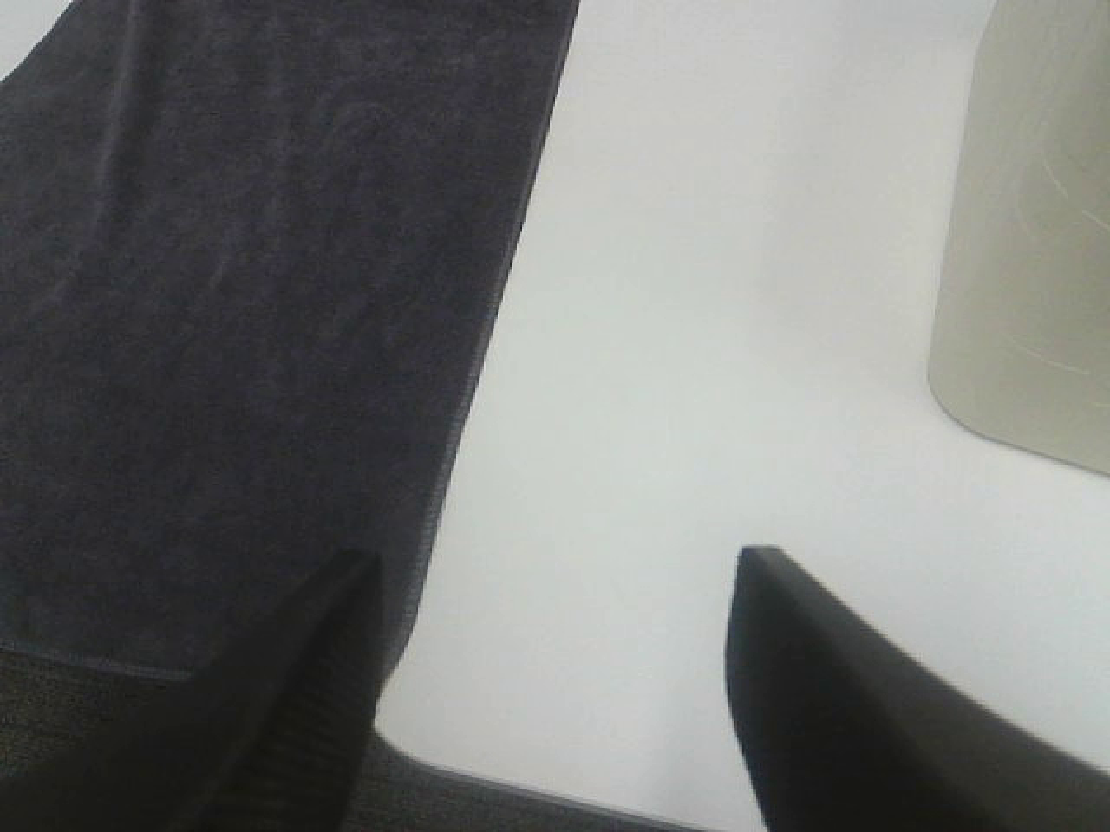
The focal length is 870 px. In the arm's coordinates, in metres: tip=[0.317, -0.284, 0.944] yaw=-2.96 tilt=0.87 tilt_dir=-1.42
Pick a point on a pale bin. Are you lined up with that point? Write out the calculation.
Pale bin: pixel (1039, 260)
Spot straight below the gripper: (518, 768)
Gap right in the picture ≈ 0.178 m
Gap up in the picture ≈ 0.154 m
Picture right, in the arm's axes = (cos(yaw), sin(yaw)) = (cos(-2.96), sin(-2.96)) = (-0.984, -0.181)
Picture up, in the arm's axes = (-sin(yaw), cos(yaw)) = (0.181, -0.984)
Move = gap right · picture right + gap up · picture up = 0.178 · (-0.984, -0.181) + 0.154 · (0.181, -0.984) = (-0.147, -0.184) m
Goal = tip + move = (0.317, -0.284) + (-0.147, -0.184) = (0.170, -0.468) m
Length of the move = √((-0.147)² + (-0.184)²) = 0.236 m
Lined up (within 0.02 m)? 0.236 ≥ 0.02, so no
